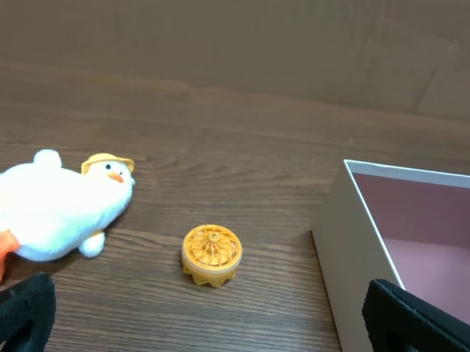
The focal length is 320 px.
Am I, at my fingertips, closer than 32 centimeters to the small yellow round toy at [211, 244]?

Yep.

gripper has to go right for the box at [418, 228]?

Yep.

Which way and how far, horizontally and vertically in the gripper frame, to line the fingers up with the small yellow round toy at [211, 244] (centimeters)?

Right: 0.1 centimeters / down: 10.2 centimeters.

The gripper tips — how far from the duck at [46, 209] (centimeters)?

Around 18.5 centimeters.

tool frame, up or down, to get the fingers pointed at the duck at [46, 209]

Down.

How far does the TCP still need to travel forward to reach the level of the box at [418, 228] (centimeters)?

Around 19.5 centimeters.

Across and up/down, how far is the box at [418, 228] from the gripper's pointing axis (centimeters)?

Right: 21.0 centimeters / down: 11.5 centimeters.

